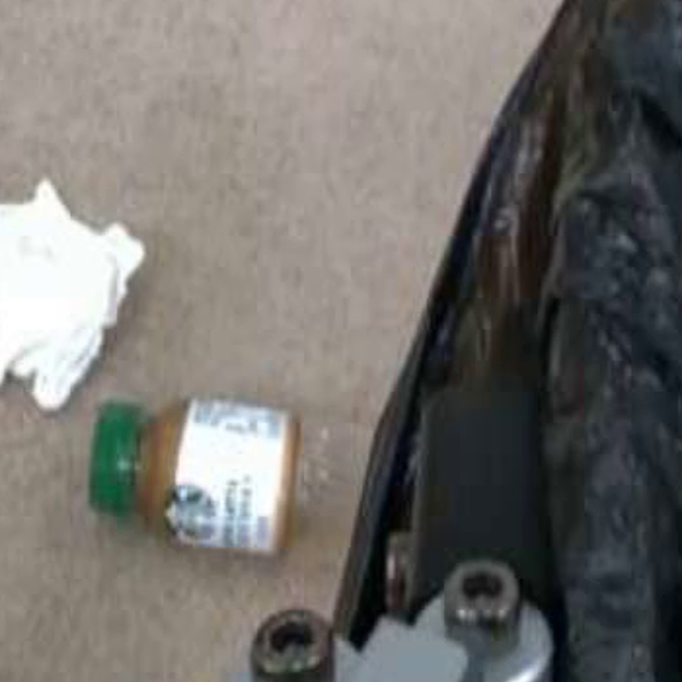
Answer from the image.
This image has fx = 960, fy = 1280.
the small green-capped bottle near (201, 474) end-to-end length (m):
0.091
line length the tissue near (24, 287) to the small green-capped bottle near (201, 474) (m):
0.130
